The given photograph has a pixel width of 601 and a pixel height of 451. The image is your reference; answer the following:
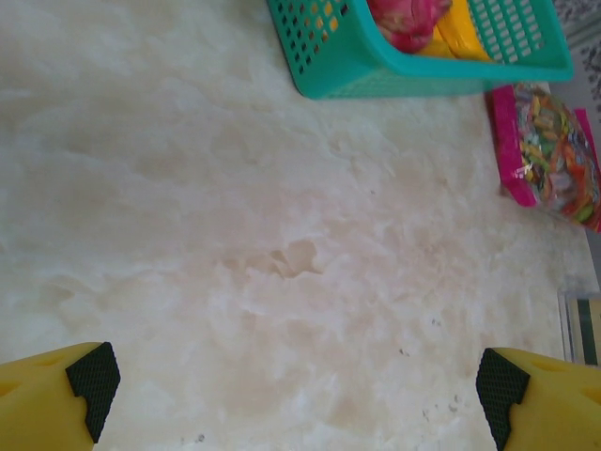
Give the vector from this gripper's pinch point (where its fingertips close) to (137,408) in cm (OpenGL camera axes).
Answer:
(-8.4, -6.0, -9.9)

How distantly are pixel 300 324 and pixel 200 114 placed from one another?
161mm

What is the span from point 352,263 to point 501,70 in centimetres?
19.6

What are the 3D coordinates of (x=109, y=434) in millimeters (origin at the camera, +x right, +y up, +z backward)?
(-93, -103, -183)

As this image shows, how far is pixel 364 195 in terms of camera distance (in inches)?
12.82

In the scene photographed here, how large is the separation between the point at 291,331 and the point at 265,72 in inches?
7.82

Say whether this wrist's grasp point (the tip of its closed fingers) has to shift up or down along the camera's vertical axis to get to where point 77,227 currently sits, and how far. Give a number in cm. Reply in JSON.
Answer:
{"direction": "up", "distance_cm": 3.5}

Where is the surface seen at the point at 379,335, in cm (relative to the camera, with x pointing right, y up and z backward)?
(7.0, -8.7, -30.0)

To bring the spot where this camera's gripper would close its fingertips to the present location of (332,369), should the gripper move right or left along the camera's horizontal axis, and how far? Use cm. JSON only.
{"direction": "right", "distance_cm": 2.7}

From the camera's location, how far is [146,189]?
221mm

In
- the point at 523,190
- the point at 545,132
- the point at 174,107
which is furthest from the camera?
the point at 545,132

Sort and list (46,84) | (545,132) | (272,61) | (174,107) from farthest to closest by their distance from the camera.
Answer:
(545,132), (272,61), (174,107), (46,84)

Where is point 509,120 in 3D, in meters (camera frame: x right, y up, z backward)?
(0.281, 0.141, -0.479)

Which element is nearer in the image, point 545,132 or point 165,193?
point 165,193

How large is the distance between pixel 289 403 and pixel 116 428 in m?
0.105

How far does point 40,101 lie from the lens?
0.199 metres

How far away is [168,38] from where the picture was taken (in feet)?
0.821

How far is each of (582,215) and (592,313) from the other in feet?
0.449

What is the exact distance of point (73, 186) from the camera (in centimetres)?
19.9

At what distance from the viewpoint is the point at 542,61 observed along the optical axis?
411mm

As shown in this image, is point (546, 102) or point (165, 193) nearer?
point (165, 193)

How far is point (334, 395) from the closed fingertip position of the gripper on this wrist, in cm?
19.2

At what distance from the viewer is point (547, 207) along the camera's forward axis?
48.6 centimetres

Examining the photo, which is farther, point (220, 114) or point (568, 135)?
point (568, 135)

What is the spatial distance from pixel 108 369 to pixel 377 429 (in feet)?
0.808

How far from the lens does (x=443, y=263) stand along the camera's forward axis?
369 mm

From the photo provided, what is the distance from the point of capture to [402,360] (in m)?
0.309
